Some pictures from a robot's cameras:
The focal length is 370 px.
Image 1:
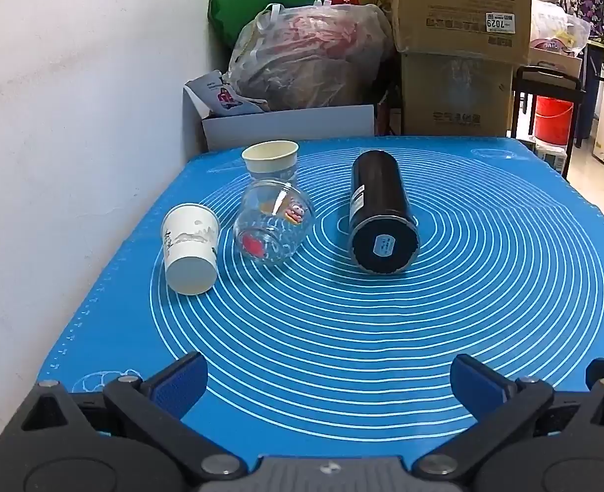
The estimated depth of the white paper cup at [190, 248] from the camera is 34.7 centimeters.
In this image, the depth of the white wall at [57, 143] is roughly 36.5 centimeters.
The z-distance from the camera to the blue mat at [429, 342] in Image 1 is 28.0 centimeters.
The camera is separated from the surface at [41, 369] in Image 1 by 29.3 centimeters.
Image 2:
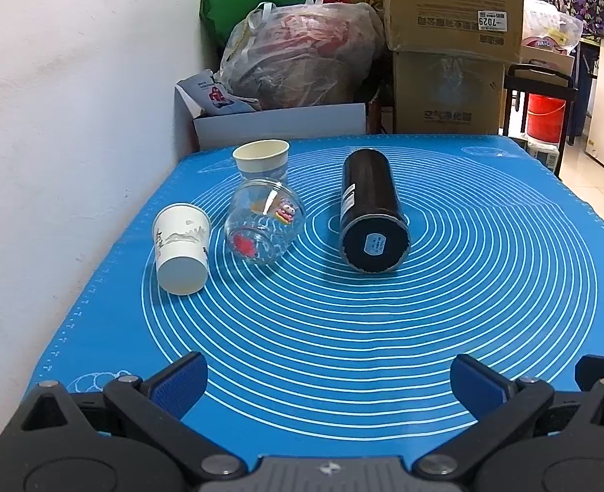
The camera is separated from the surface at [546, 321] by 27.4 centimeters.
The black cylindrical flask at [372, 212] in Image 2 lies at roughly 33.2 centimeters from the camera.
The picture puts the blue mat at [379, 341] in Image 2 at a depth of 28.8 centimeters.
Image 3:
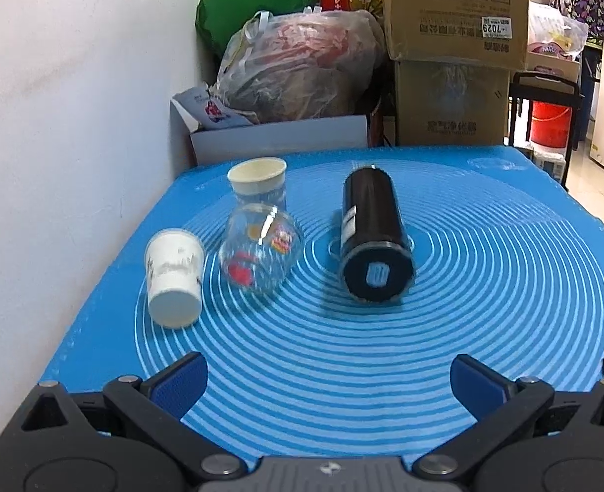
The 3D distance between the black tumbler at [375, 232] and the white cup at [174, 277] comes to 18.6 centimeters.
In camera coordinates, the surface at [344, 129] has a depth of 68.9 centimeters.
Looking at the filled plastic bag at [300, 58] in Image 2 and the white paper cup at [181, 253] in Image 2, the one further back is the filled plastic bag.
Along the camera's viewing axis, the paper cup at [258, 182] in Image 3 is 41.0 centimeters out.
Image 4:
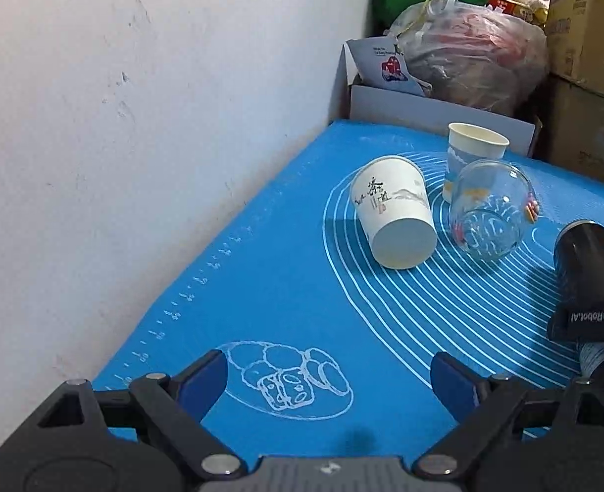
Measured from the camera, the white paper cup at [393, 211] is 26.6 centimeters away.
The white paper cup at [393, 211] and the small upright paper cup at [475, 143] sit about 15.6 centimeters from each other.
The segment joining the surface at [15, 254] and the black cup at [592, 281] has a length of 35.0 centimeters.
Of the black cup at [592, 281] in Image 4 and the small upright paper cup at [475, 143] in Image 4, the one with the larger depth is the small upright paper cup.
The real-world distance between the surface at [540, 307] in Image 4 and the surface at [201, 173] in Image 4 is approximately 30.6 centimeters.
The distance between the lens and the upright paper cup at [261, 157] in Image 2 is 42.6 centimeters.
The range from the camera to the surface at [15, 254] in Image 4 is 14.9 centimeters.
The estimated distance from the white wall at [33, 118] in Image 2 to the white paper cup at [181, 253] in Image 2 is 25.2 centimeters.
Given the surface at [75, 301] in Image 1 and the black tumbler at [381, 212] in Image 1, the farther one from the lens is the surface at [75, 301] in Image 1.
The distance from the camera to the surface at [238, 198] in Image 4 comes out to 38.4 centimeters.
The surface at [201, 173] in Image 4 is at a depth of 30.8 centimeters.
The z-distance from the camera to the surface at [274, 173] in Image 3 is 41.5 centimeters.
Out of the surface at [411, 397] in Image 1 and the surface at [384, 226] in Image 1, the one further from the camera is the surface at [384, 226] in Image 1.
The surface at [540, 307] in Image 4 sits 25.2 centimeters from the camera.
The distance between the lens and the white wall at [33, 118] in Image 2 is 32.4 centimeters.
